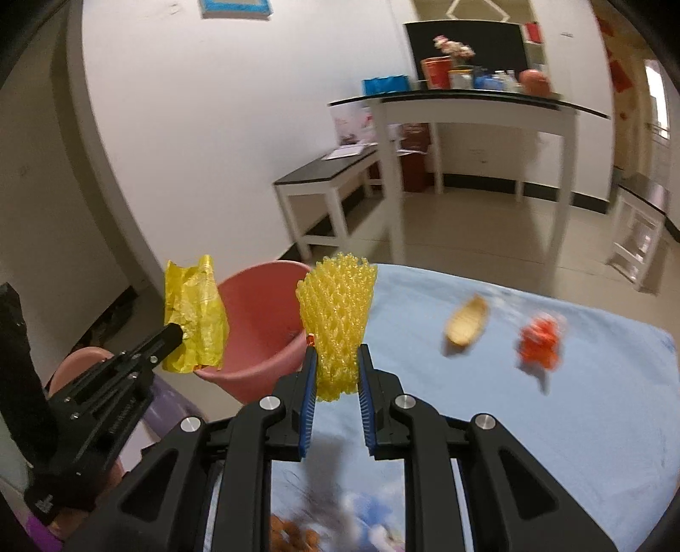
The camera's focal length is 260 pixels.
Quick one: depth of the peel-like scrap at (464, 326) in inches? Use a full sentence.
The peel-like scrap at (464, 326) sits 10.6 inches from the camera.

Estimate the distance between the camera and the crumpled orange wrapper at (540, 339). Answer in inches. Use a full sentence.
The z-distance from the camera to the crumpled orange wrapper at (540, 339) is 7.9 inches.

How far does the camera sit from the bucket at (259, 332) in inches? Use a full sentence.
From the viewpoint of this photo, the bucket at (259, 332) is 18.7 inches away.

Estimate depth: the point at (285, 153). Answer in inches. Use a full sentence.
In camera coordinates, the point at (285, 153) has a depth of 45.0 inches.

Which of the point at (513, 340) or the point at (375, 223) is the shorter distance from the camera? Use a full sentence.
For the point at (513, 340) versus the point at (375, 223), closer to the camera is the point at (513, 340).

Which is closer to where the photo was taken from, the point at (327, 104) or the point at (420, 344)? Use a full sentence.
Comparing the point at (327, 104) and the point at (420, 344), the smaller distance from the camera belongs to the point at (420, 344).

